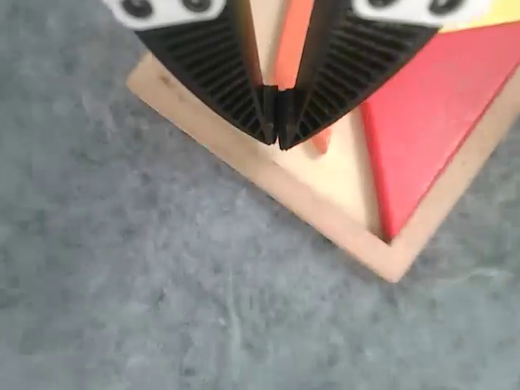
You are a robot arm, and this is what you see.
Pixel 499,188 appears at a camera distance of 14 cm.
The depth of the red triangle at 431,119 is 14 cm.
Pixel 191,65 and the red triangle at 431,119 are 9 cm apart.
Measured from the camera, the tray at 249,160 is 14 cm away.
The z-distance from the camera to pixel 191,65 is 9 cm.
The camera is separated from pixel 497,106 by 14 cm.
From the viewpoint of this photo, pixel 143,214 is 15 cm away.
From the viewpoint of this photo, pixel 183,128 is 14 cm away.
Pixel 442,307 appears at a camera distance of 14 cm.
